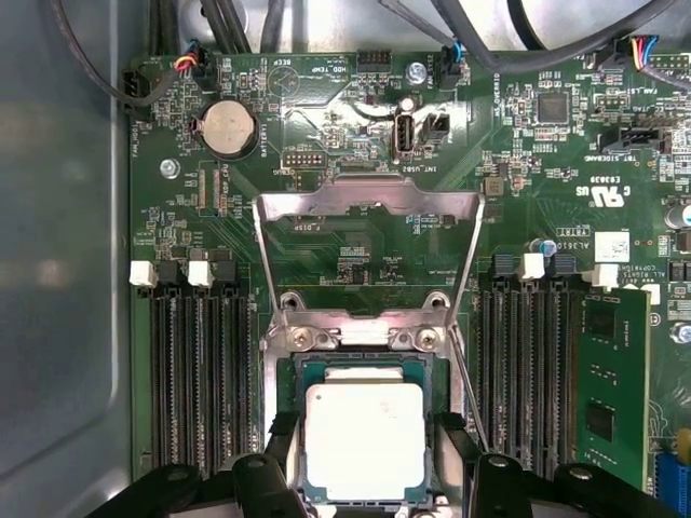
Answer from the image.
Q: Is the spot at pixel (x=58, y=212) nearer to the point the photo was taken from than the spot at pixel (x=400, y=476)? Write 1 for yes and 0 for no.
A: 1
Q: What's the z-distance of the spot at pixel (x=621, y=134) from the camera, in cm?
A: 15.4
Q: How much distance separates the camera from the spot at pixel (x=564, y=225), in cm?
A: 16.1
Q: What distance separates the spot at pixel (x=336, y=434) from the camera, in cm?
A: 15.2
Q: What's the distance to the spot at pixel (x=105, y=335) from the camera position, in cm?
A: 15.4
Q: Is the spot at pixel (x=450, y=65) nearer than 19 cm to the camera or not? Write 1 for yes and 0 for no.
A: 1
